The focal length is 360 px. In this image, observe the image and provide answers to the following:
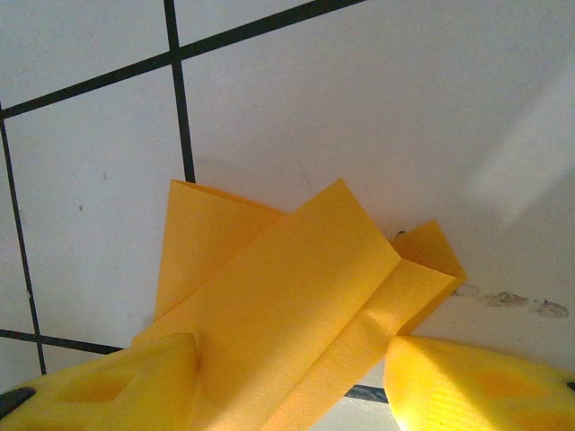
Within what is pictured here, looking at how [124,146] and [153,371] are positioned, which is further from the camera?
[124,146]

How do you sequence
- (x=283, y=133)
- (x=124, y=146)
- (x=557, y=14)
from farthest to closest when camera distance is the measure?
(x=124, y=146) → (x=283, y=133) → (x=557, y=14)

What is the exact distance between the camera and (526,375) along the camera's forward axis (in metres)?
0.065

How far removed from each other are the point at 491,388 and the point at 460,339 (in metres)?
0.013

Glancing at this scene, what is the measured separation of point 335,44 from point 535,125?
0.047 metres

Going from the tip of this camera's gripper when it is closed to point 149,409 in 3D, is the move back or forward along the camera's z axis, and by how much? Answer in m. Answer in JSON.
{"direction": "back", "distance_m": 0.027}

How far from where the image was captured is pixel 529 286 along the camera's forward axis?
0.245 feet

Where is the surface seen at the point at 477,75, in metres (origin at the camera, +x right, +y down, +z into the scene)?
(0.040, -0.030, 0.074)

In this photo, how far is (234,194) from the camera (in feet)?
0.340

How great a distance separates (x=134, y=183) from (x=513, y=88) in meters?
0.111

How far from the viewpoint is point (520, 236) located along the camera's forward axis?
0.244 feet

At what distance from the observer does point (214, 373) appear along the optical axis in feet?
0.289

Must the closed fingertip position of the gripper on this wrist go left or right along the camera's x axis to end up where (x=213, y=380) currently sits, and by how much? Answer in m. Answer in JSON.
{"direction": "left", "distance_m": 0.020}

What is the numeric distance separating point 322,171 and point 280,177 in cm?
1.2

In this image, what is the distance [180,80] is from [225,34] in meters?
0.020

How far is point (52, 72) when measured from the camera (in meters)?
0.132

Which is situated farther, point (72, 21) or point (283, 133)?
point (72, 21)

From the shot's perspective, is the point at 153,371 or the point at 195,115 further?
the point at 195,115

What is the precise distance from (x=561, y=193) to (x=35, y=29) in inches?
6.89

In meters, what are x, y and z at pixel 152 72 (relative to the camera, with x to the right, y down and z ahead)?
(-0.042, -0.046, 0.111)

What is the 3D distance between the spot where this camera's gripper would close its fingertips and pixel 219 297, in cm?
2.4

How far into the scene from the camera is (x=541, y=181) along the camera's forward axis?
72 mm

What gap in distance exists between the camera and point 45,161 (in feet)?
0.461

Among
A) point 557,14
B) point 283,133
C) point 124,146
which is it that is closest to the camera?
point 557,14

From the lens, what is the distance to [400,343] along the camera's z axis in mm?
86

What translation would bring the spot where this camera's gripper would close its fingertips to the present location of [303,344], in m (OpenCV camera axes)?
(0.001, -0.007, -0.015)

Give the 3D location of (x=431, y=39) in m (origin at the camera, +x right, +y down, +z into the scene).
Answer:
(0.031, -0.039, 0.077)
